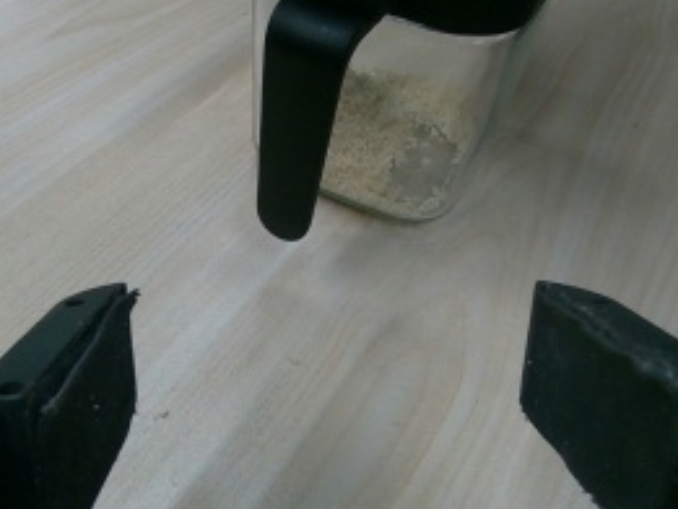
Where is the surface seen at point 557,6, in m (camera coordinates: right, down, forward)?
(0.104, -0.119, 0.285)

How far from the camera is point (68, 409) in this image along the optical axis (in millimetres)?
68

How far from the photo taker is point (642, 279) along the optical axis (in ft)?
0.594

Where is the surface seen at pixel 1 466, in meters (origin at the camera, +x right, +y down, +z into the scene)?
(-0.039, 0.025, 0.061)

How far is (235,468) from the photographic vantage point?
12.9 centimetres

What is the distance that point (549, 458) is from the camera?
0.141 m

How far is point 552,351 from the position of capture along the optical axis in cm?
9.2

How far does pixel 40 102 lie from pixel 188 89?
5.5 centimetres

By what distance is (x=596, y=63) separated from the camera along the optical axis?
0.256 m

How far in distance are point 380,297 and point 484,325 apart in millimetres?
30

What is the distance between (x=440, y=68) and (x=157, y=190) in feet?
0.316

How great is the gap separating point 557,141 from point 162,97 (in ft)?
0.489

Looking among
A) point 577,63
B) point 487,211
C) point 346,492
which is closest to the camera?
point 346,492

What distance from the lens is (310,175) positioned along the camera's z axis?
136 mm

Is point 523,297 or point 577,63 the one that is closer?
point 523,297

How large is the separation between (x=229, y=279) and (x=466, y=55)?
0.086 metres

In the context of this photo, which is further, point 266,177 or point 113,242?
point 113,242

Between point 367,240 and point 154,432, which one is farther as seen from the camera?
point 367,240

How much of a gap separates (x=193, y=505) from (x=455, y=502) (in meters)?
0.060

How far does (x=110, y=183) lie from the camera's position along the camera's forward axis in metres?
0.181

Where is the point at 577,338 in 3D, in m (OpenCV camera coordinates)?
(0.035, 0.012, 0.086)

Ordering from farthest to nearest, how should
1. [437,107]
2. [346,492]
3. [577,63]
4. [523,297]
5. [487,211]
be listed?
1. [577,63]
2. [487,211]
3. [523,297]
4. [437,107]
5. [346,492]

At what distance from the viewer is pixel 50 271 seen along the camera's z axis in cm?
15.7
